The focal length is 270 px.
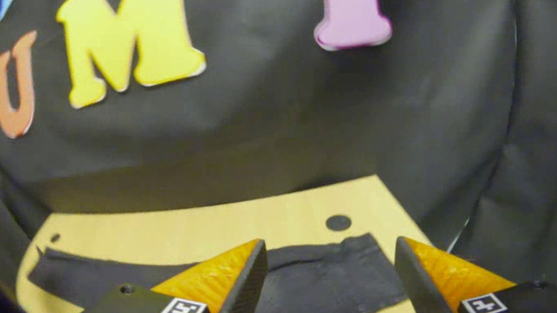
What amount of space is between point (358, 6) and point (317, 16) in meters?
0.09

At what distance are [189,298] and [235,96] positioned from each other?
475 millimetres

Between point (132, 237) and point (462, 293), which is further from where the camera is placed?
point (132, 237)

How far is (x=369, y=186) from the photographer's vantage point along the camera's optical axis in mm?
588

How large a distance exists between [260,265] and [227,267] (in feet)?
0.08

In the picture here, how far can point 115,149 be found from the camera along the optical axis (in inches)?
22.53

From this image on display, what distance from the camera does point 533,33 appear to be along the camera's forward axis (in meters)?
0.32

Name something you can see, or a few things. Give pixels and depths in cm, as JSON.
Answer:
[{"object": "jeans", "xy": [326, 286], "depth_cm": 35.2}, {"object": "similar grommet", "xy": [338, 223], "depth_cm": 50.0}, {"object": "table", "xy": [228, 225], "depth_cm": 56.4}]

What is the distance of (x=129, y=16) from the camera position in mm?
424

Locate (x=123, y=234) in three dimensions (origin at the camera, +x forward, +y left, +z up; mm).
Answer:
(572, 421, -238)

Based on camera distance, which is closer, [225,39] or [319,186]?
[225,39]

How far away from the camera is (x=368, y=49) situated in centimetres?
47.9

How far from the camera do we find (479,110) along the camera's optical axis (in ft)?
1.70

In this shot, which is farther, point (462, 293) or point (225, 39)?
point (225, 39)

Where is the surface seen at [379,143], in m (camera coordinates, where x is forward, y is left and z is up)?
(0.588, -0.241, 0.035)

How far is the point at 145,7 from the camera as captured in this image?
1.372 ft

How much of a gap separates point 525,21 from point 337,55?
523mm

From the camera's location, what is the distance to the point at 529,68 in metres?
0.37
